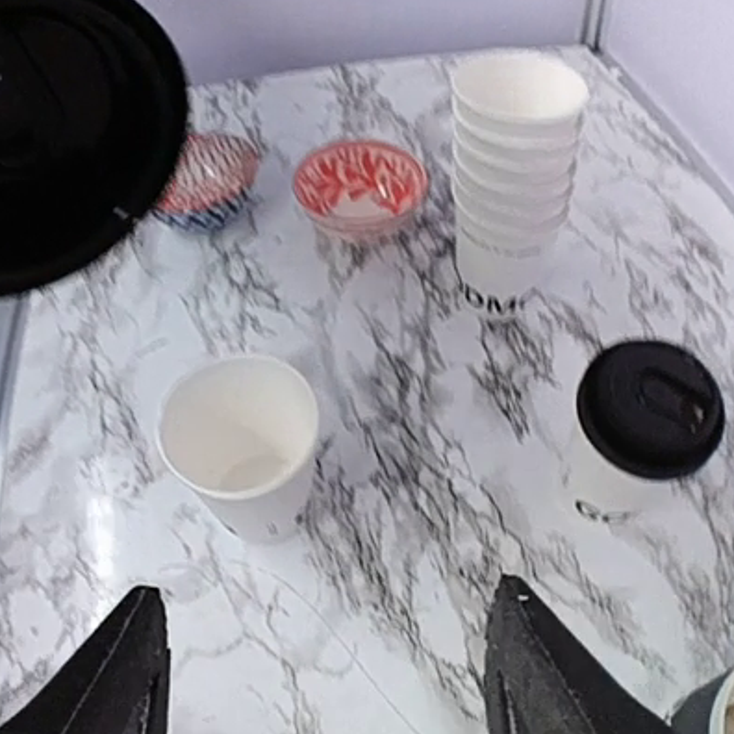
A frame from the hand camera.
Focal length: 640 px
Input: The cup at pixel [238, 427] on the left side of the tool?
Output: Yes
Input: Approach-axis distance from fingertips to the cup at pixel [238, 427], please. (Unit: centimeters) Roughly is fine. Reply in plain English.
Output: The approach-axis offset between the TCP and the cup at pixel [238, 427] is 25 cm.
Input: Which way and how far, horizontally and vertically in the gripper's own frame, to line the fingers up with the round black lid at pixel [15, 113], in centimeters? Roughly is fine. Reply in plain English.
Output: To center the round black lid at pixel [15, 113] on the tool axis, the gripper moves 7 cm left and 7 cm up.
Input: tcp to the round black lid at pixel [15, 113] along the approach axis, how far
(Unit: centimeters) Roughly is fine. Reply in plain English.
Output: The approach depth from the fingertips to the round black lid at pixel [15, 113] is about 8 cm.
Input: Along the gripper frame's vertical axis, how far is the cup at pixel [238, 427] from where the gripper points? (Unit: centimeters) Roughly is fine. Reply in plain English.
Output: For the arm to point straight at the cup at pixel [238, 427], its up/down shift in the tool frame is 16 cm down.
